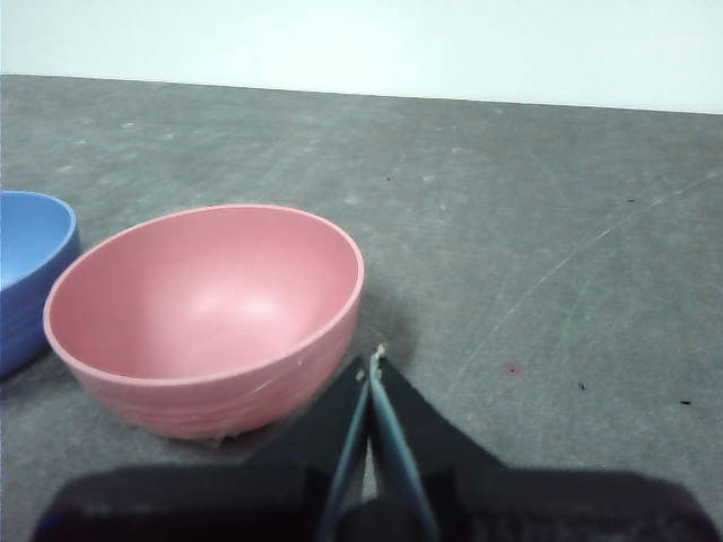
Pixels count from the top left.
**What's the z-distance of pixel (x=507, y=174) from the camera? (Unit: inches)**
Approximately 20.4 inches

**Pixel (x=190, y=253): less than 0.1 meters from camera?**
Nope

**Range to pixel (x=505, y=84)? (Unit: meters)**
Approximately 0.715 meters

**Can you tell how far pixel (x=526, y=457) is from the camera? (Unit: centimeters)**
Approximately 24.6 centimeters

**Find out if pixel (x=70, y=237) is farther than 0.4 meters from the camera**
Nope

